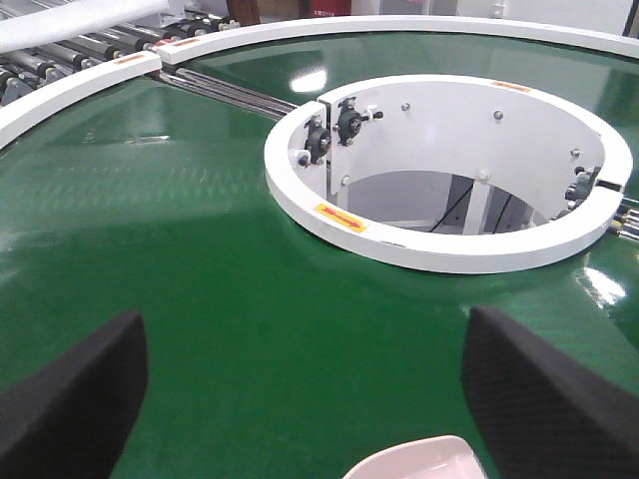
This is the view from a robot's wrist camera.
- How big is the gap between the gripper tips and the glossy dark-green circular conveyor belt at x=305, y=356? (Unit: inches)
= 16.7
